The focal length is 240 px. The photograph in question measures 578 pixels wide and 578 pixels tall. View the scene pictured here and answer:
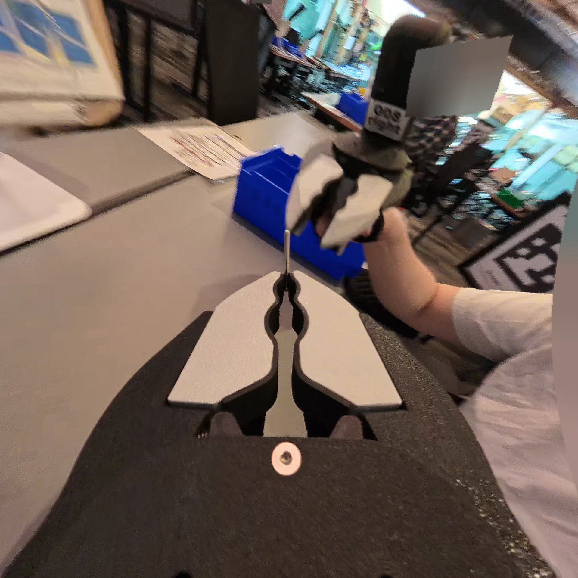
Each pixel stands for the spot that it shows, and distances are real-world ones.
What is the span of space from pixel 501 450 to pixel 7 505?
0.498 m

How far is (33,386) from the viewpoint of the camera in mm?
207

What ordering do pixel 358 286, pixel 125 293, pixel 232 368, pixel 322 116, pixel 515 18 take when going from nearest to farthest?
pixel 232 368 → pixel 125 293 → pixel 358 286 → pixel 322 116 → pixel 515 18

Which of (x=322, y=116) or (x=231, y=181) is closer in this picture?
(x=231, y=181)

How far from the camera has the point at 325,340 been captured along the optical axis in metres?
0.083

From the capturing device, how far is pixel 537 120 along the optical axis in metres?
4.619

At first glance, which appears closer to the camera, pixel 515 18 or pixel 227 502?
pixel 227 502

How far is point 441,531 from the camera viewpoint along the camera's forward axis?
0.041 m

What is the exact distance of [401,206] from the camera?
2.177 m

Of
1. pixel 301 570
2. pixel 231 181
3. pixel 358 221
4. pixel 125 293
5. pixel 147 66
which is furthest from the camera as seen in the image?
pixel 147 66

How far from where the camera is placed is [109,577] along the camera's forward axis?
36mm

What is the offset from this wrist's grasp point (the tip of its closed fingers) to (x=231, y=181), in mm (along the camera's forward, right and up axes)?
(433, -135, 249)

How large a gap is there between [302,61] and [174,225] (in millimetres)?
5451

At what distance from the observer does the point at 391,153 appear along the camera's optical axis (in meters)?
0.228

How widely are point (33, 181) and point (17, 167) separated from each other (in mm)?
33

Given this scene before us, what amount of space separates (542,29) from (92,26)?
21.040ft

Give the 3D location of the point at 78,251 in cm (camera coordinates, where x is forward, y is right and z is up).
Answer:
(29.9, -26.0, 4.7)

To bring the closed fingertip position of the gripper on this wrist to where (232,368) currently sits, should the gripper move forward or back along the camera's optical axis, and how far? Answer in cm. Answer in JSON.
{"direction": "back", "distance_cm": 7.2}

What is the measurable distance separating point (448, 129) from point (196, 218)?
6.661ft

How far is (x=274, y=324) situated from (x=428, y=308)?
0.402 metres

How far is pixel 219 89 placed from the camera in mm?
1021

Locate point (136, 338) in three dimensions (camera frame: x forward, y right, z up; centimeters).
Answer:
(26.6, -16.7, -5.5)

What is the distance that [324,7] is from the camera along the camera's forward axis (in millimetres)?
4984

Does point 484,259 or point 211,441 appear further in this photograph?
point 484,259

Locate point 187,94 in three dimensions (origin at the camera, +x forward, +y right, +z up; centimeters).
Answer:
(277.3, -115.9, 221.9)

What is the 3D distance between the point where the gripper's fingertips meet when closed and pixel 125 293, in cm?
24.6

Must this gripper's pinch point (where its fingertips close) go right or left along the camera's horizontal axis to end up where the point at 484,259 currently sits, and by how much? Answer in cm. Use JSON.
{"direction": "right", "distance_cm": 61.3}
